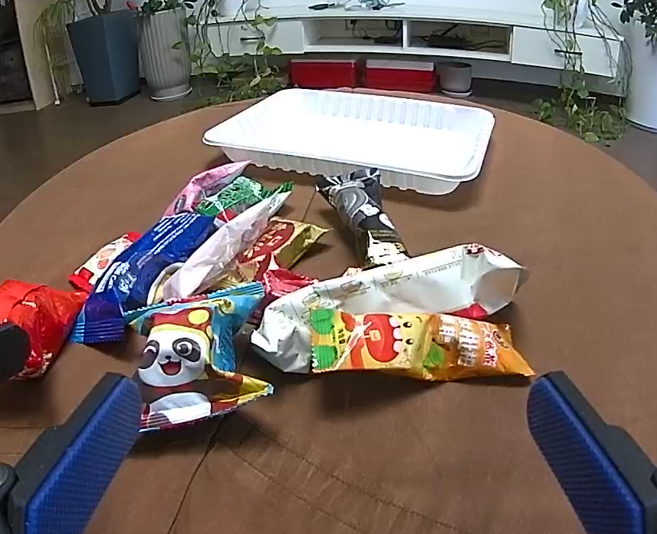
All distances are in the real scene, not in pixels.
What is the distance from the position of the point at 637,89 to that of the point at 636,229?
1.876 metres

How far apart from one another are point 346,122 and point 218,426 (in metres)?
0.406

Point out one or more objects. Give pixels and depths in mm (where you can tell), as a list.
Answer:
- panda packet (186, 362): 208 mm
- white packet (393, 297): 247 mm
- orange packet (416, 343)

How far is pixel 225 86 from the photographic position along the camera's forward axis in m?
2.208

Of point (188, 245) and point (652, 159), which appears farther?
point (652, 159)

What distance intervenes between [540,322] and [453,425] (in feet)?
0.330

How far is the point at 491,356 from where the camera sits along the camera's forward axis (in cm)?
24.0

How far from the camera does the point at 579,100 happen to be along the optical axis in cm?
176.8

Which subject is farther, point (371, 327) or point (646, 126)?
point (646, 126)

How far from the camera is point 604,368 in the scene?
0.804ft

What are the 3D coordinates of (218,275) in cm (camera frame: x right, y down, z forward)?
(-6.8, 0.5, 28.3)

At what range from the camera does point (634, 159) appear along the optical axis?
1.458 meters

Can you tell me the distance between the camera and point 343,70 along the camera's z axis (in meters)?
2.088

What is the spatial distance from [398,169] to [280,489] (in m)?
0.275

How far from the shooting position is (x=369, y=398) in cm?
24.1

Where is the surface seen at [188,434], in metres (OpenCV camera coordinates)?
(-0.073, 0.088, 0.228)

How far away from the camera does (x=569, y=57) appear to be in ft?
5.487

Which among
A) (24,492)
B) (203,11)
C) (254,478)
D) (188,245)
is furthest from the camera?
(203,11)
